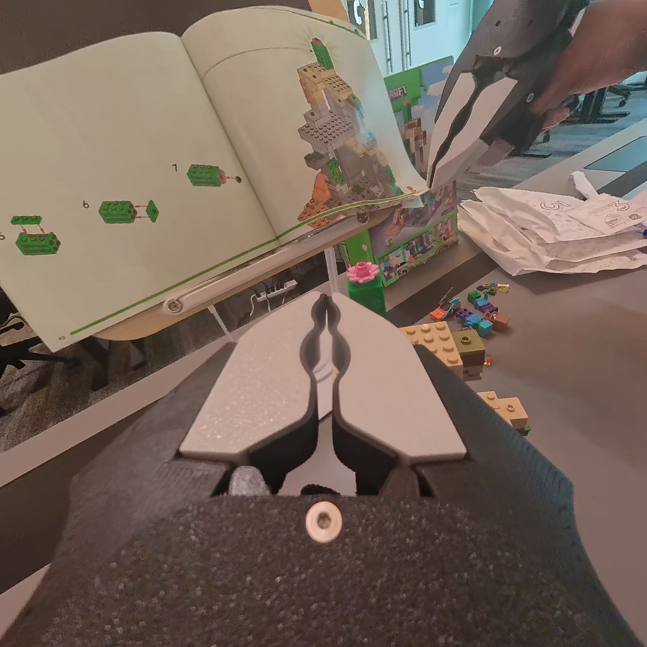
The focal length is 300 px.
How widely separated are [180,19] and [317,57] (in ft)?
0.357

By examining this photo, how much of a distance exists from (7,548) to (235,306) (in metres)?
1.640

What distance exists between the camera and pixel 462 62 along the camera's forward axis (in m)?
0.249

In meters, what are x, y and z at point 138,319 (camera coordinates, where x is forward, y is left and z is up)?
(0.249, 0.152, 0.003)

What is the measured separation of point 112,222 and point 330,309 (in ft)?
0.689

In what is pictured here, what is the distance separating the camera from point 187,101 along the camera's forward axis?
231 millimetres

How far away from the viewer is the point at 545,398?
0.939ft

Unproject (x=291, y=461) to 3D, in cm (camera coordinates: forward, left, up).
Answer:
(7.3, 0.7, -3.3)

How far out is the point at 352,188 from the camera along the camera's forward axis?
25.0 cm

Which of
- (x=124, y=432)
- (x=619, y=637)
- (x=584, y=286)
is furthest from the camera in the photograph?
(x=584, y=286)

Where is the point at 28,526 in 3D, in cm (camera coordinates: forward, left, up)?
(32.0, 30.5, -21.0)

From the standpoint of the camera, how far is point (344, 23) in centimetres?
27.9

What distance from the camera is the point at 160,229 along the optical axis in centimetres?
23.7

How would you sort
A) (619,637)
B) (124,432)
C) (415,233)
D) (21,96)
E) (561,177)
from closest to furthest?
(619,637)
(21,96)
(124,432)
(415,233)
(561,177)

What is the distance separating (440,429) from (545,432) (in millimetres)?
270

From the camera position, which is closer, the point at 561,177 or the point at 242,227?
the point at 242,227

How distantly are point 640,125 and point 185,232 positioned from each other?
1219 mm

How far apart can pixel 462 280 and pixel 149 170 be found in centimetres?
41.5

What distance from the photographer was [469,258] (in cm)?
49.0

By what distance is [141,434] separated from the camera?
0.068 metres

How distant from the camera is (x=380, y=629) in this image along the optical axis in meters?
0.040

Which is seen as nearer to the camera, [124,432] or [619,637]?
[619,637]

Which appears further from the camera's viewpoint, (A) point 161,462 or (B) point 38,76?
(B) point 38,76
